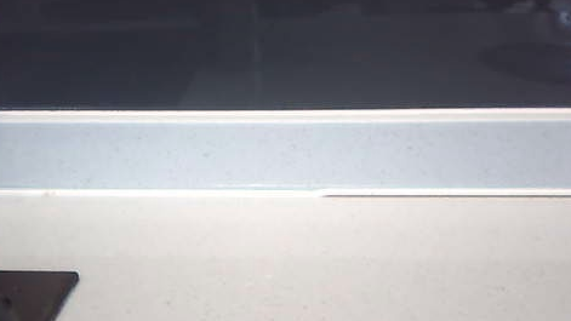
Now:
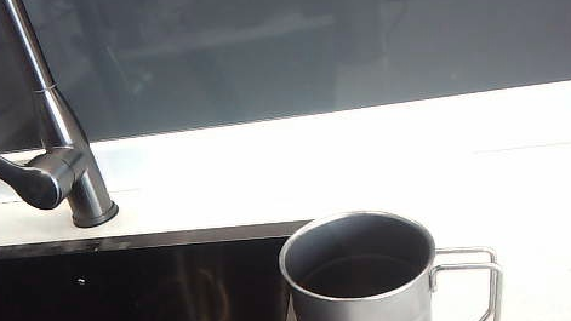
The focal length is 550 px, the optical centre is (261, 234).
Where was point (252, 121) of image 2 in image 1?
[17, 111]
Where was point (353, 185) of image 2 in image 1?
[148, 224]
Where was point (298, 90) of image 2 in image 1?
[87, 72]
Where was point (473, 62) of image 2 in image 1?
[337, 67]
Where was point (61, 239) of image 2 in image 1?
out of view
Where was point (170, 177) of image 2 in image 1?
out of view
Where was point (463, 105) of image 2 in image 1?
[318, 126]
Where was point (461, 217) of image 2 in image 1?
[287, 292]
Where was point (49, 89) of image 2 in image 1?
out of view
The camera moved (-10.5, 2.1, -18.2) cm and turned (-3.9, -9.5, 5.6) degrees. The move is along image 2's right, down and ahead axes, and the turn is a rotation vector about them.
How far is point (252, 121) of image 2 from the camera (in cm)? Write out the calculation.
Same point in image 1: (17, 111)
Lens distortion: small
With the camera's turn undone = (17, 111) rotated by (3.9, 9.5, -5.6) degrees = (105, 99)
Disparity in x = 105 - 252 = -147 px
Pixels from centre = 105 - 261 = -156 px
Depth = (focal length * move right - pixels from centre * move ahead) / disparity = (550 * (-10.5) - (-156) * (-18.2)) / (-147) = (-5775 - 2839.2) / (-147) = -8614.2 / (-147) = 58.6 cm
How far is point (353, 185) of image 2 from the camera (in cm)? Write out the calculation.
Same point in image 1: (148, 224)
Lens distortion: small
With the camera's turn undone = (148, 224) rotated by (3.9, 9.5, -5.6) degrees = (238, 193)
Disparity in x = 238 - 353 = -115 px
Pixels from centre = 238 - 261 = -23 px
Depth = (focal length * move right - pixels from centre * move ahead) / disparity = (550 * (-10.5) - (-23) * (-18.2)) / (-115) = (-5775 - 418.6) / (-115) = -6193.6 / (-115) = 53.9 cm
